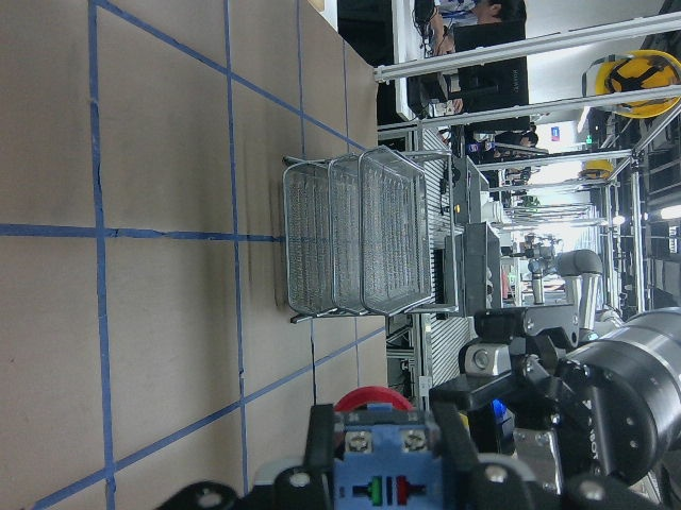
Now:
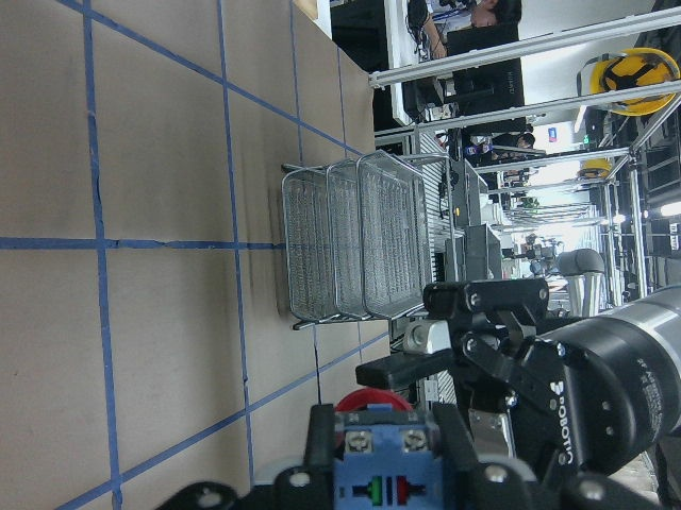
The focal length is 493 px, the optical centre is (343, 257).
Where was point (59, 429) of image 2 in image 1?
[54, 417]
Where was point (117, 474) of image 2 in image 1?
[111, 463]
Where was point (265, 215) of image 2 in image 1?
[265, 207]
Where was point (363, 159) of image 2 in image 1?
[365, 154]
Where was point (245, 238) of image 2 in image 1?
[245, 230]
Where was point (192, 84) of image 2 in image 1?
[195, 73]
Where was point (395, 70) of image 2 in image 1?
[400, 65]
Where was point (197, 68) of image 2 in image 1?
[201, 57]
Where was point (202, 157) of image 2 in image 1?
[204, 148]
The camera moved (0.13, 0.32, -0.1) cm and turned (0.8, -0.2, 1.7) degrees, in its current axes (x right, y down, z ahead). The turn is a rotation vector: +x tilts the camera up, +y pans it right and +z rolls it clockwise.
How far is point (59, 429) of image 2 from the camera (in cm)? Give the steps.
Same point in image 1: (54, 417)
Lens distortion: small
Without the rotation = (54, 417) rotated by (-0.8, 0.2, -1.7) degrees = (60, 433)
Shift in y = 433 − 429 = 4 px, too small to triangulate
Depth by eye ≈ 44.0 cm
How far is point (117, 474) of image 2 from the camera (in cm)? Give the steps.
Same point in image 1: (111, 463)
Lens distortion: small
Without the rotation = (111, 463) rotated by (-0.8, 0.2, -1.7) degrees = (118, 478)
Shift in y = 478 − 474 = 4 px, too small to triangulate
Depth by eye ≈ 49.5 cm
